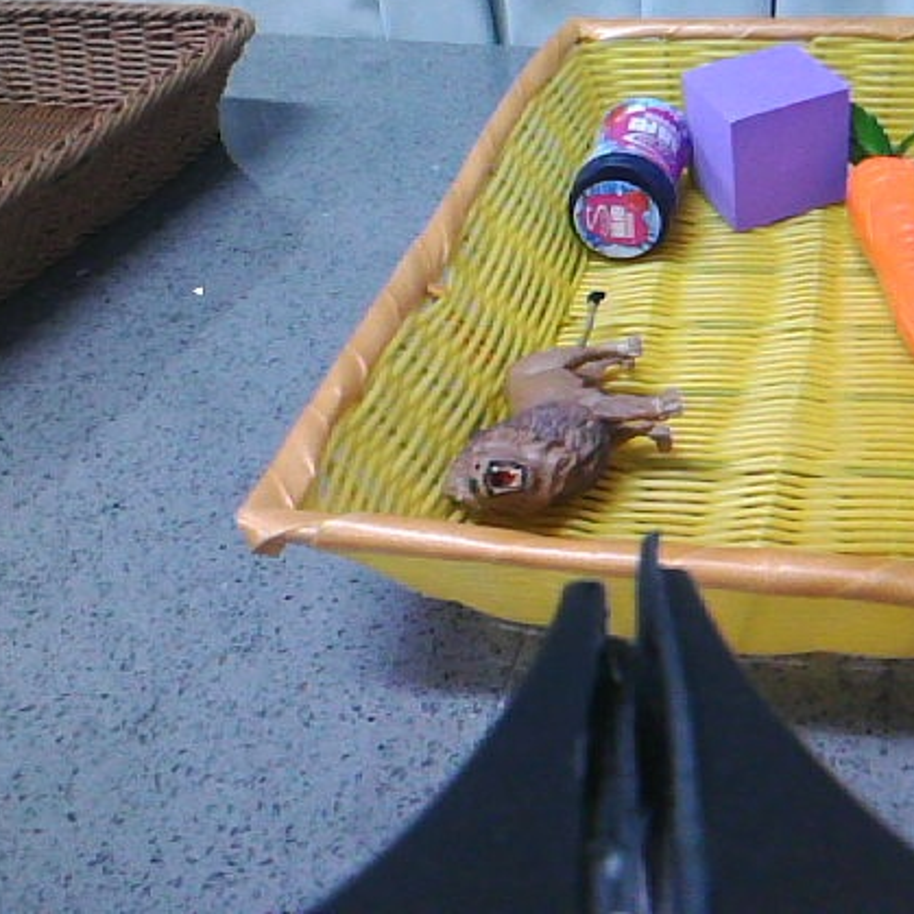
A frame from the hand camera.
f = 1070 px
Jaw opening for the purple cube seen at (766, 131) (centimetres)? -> 7.4
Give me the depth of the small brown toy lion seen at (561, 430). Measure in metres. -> 0.344
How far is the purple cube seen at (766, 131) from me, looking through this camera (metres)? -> 0.480
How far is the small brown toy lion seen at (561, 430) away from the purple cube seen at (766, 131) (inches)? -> 8.0
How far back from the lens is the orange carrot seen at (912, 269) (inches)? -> 17.2
